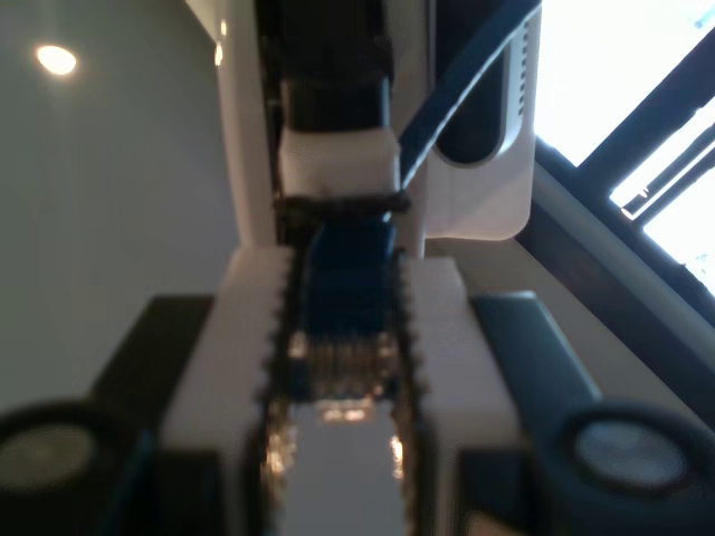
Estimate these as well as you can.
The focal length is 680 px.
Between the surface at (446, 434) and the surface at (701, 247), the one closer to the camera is the surface at (446, 434).
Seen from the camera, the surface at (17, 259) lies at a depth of 2.82 metres.
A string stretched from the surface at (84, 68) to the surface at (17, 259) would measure 0.91 metres.
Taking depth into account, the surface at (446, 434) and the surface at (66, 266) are 3.14 metres apart.
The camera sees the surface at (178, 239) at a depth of 3.27 metres.
